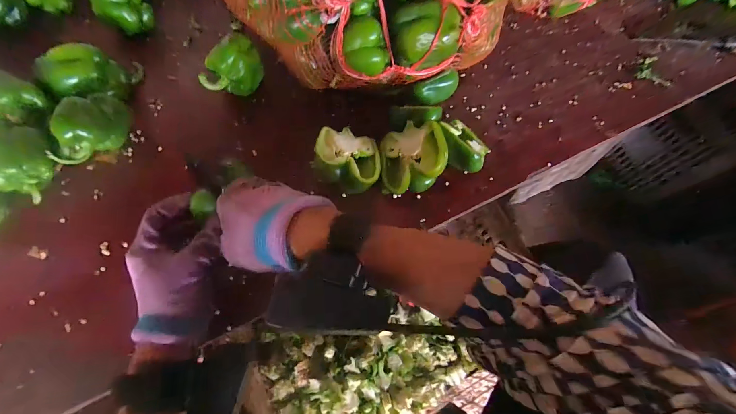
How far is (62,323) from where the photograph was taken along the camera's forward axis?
30.6cm

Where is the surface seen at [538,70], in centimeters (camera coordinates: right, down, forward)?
(28.6, -22.8, 52.6)

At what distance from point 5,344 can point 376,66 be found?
18.57 inches

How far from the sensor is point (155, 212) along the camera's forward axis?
0.942ft

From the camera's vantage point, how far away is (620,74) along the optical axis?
0.53 metres

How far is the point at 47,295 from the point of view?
318 mm

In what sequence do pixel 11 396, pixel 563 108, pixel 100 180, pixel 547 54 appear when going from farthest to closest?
1. pixel 547 54
2. pixel 563 108
3. pixel 100 180
4. pixel 11 396

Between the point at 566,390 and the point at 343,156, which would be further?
the point at 343,156

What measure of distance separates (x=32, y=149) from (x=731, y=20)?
3.981ft

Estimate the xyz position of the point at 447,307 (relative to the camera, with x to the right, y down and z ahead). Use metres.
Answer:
(0.050, 0.063, 0.197)

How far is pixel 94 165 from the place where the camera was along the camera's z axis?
0.39m

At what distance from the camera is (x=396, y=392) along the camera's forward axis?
605 millimetres

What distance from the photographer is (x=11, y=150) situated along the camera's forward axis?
34.1 cm

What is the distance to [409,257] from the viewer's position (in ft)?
0.70

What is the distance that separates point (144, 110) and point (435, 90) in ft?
1.34

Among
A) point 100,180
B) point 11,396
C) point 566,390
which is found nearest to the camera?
point 566,390

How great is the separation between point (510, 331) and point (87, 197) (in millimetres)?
461

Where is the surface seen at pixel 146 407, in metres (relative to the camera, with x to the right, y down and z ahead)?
(-0.160, 0.145, 0.229)

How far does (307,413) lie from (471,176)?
526 mm

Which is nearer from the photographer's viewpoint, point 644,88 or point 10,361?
point 10,361

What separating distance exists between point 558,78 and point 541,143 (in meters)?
0.16

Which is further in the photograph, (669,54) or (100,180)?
(669,54)

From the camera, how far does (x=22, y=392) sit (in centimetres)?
27.7
